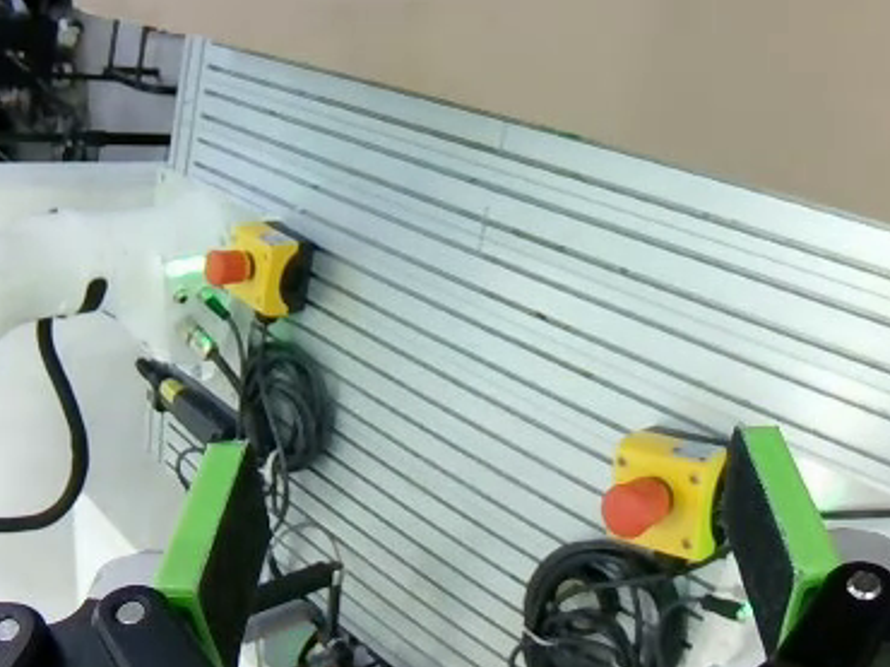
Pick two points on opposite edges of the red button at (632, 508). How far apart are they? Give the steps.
Physical size ≈ 4.5 cm
Edge pixels: (605, 517), (670, 497)
Size in pixels = sqrt((670 - 605)^2 + (517 - 497)^2) = 68 px
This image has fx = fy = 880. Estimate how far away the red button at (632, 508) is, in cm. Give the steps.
Depth = focal length * physical size / size in pixels = 880 * 4.5 / 68 = 58.2 cm
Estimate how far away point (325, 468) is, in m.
0.911
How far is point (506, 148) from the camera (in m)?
0.732
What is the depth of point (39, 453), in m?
1.725
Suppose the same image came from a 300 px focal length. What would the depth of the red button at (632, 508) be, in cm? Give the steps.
Depth = focal length * physical size / size in pixels = 300 * 4.5 / 68 = 19.9 cm
